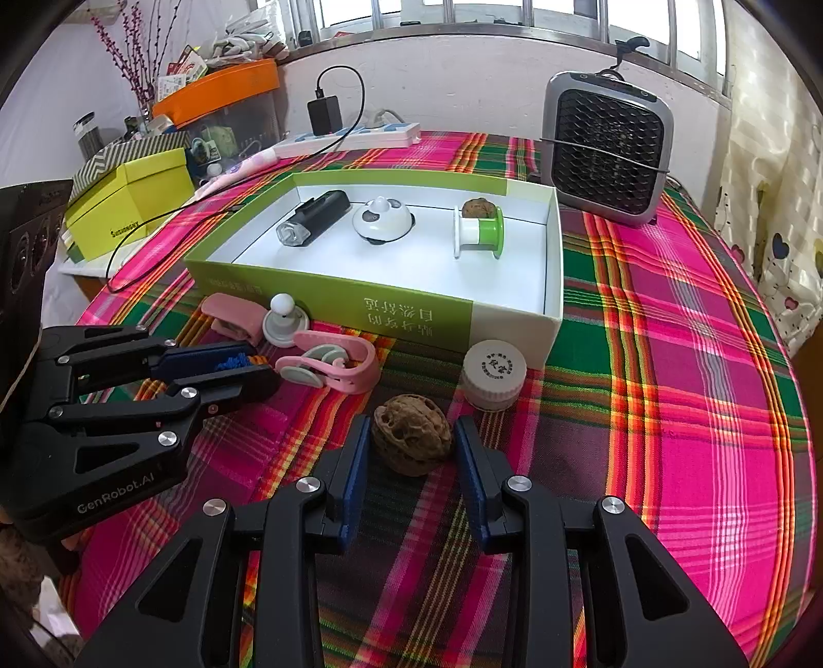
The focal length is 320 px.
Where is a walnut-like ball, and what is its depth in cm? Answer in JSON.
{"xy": [410, 430], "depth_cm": 10.4}
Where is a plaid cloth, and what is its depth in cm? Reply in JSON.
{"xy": [664, 400], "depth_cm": 12.1}
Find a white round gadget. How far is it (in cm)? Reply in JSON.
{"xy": [381, 221], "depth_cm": 21.0}
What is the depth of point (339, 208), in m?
0.243
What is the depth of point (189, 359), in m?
0.126
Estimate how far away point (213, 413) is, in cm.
11.1
